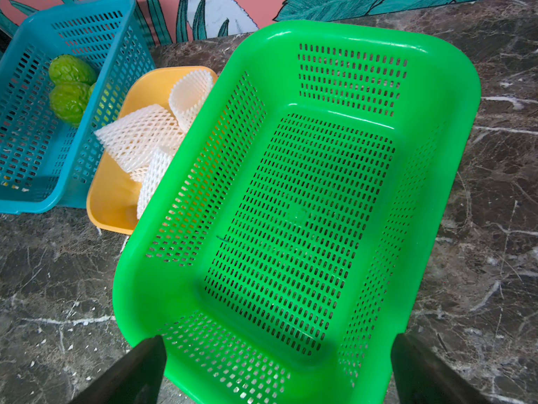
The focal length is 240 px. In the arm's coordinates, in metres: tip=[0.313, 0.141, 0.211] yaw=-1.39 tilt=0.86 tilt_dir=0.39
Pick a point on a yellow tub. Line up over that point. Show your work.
Yellow tub: pixel (112, 196)
Spot straight below the gripper: (314, 327)
Offset right in the picture ≈ -0.291 m
Offset up in the picture ≈ 0.165 m
Picture right, in the arm's axes = (cos(yaw), sin(yaw)) = (cos(-1.39), sin(-1.39)) = (0.180, -0.984)
Picture up, in the arm's axes = (-sin(yaw), cos(yaw)) = (0.984, 0.180)
Move = offset right × picture right + offset up × picture up = -0.291 × (0.180, -0.984) + 0.165 × (0.984, 0.180) = (0.110, 0.316) m
New position = tip + move = (0.313, 0.141) + (0.110, 0.316) = (0.423, 0.457) m
Length of the move = √(0.110² + 0.316²) = 0.335 m
Lined up already (within 0.02 m)? 0.335 ≥ 0.02, so no
